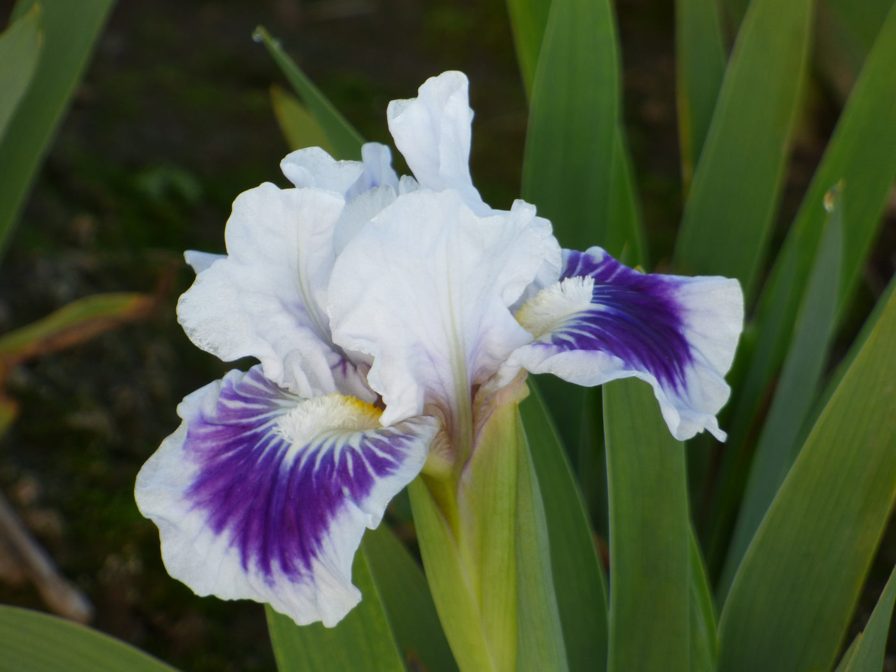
### Please work out how wide the curved petal at <275, 493> is. Use centimetres.
about 3.5 cm

### Need depth of the curved petal at <275, 493> from the camera. Use centimetres.
about 15.2 cm

